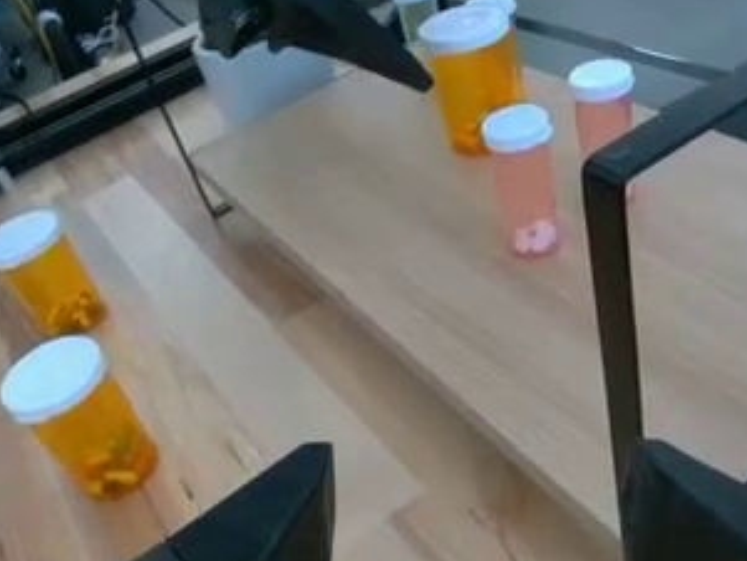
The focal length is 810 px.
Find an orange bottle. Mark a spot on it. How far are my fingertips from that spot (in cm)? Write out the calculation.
Where the fingertips would meet: at (486, 475), depth ≈ 10.9 cm
Orange bottle: at (472, 73), depth ≈ 40.3 cm
Forward = object depth − fingertip depth = 40.3 − 10.9 = 29.4 cm
Right of the fingertips ≈ 2.2 cm
Down from the fingertips ≈ -15.1 cm
Straight-line distance = √(forward² + right² + down²) = √(29.4² + 2.2² + (-15.1)²) = 33.1 cm
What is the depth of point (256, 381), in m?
0.413
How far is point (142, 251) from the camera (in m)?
0.540
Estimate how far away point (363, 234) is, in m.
0.404
